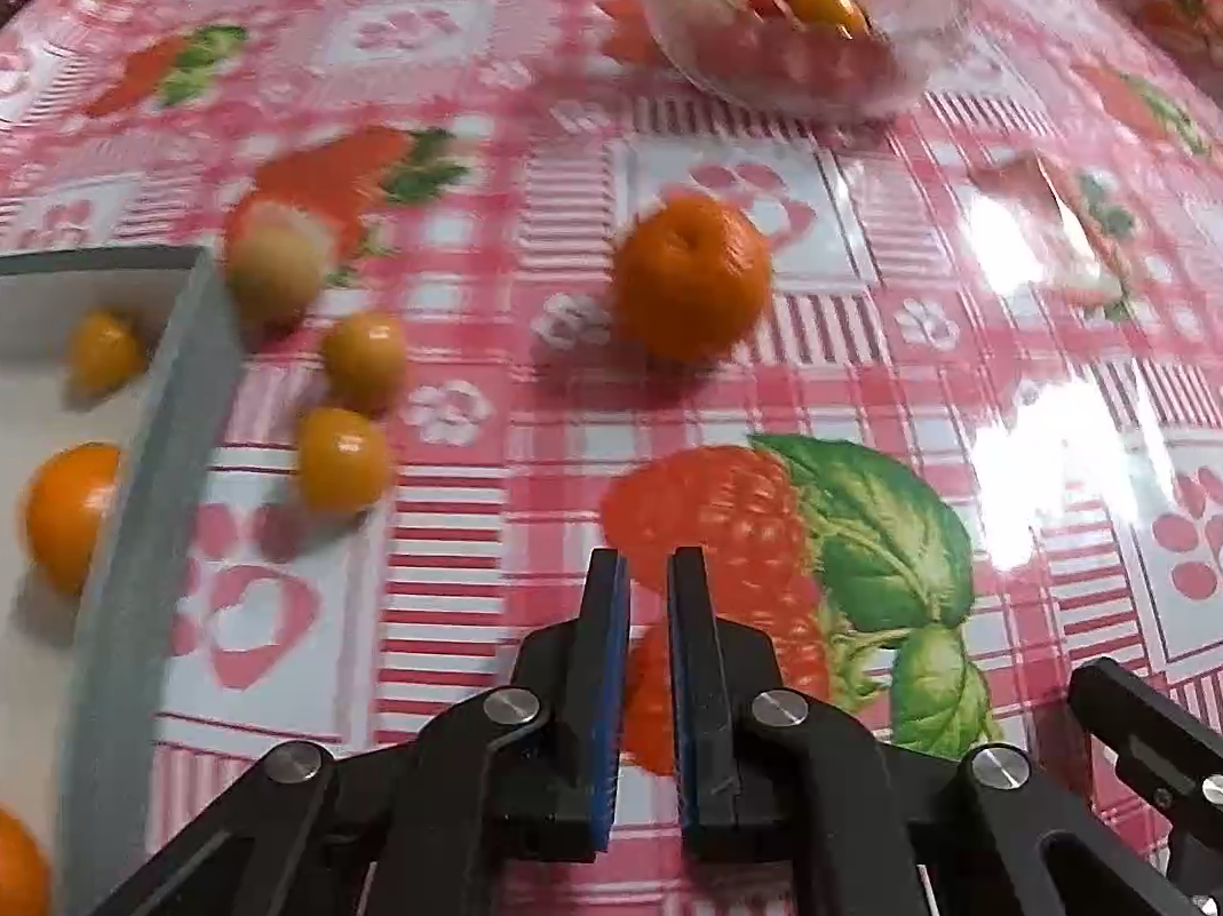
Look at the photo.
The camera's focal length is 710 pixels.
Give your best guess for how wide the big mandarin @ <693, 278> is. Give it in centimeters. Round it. 4
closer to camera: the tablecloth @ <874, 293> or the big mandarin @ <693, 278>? big mandarin
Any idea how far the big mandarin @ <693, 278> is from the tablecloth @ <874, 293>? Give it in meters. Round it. 0.07
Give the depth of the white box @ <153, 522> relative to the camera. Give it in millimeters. 121
